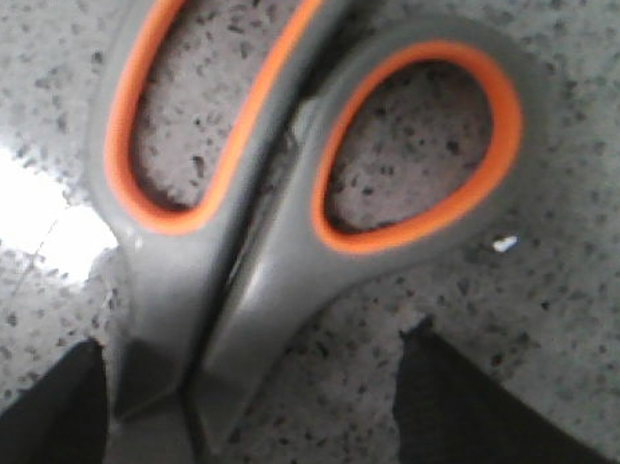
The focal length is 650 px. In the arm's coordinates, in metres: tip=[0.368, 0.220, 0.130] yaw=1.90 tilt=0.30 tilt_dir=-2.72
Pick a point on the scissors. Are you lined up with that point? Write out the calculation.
Scissors: pixel (217, 313)
Where the gripper would land: (261, 374)
Error right in the picture: about -0.008 m
Error up in the picture: about 0.011 m
Picture right, in the arm's axes = (cos(yaw), sin(yaw)) = (cos(1.90), sin(1.90)) = (-0.323, 0.946)
Picture up, in the arm's axes = (-sin(yaw), cos(yaw)) = (-0.946, -0.323)
Move = error right * picture right + error up * picture up = -0.008 * (-0.323, 0.946) + 0.011 * (-0.946, -0.323) = (-0.008, -0.011) m
Target = tip + move = (0.368, 0.220) + (-0.008, -0.011) = (0.360, 0.209) m
Distance to move = sqrt((-0.008)^2 + (-0.011)^2) = 0.014 m
Lined up (within 0.02 m)? 0.014 < 0.02, so yes
